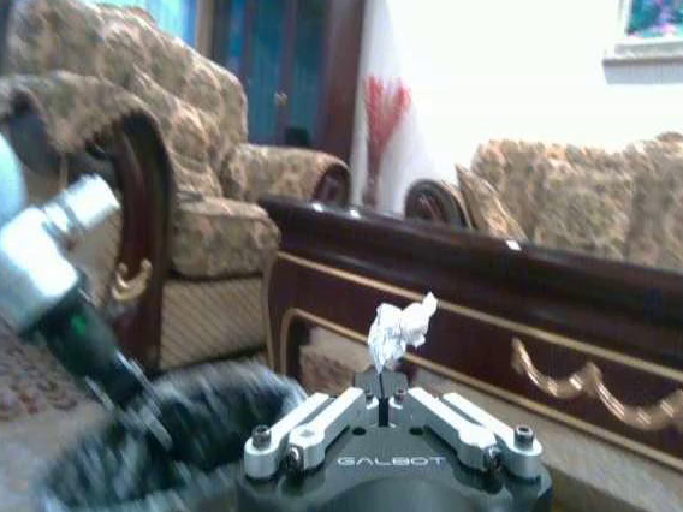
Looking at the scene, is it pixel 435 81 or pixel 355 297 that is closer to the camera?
pixel 355 297

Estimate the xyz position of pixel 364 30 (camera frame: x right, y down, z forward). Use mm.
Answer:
(199, -1407, 3222)

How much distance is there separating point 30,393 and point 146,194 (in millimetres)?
523

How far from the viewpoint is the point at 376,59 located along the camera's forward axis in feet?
10.35

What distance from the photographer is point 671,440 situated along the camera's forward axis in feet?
1.67

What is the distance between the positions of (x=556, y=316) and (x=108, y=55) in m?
1.68

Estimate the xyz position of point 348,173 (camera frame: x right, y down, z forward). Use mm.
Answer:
(34, -290, 1828)

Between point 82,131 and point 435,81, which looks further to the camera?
point 435,81

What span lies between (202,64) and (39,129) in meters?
1.01

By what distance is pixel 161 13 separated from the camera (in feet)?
11.34

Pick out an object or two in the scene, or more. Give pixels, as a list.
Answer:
- crumpled white scrap [401,326]

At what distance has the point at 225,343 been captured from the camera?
1.43 m

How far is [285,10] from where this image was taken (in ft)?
10.64

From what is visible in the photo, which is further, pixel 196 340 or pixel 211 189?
pixel 211 189

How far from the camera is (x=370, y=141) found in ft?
9.79

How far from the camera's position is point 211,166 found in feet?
5.97

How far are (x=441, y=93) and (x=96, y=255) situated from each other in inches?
94.55

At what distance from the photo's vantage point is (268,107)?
3383 millimetres
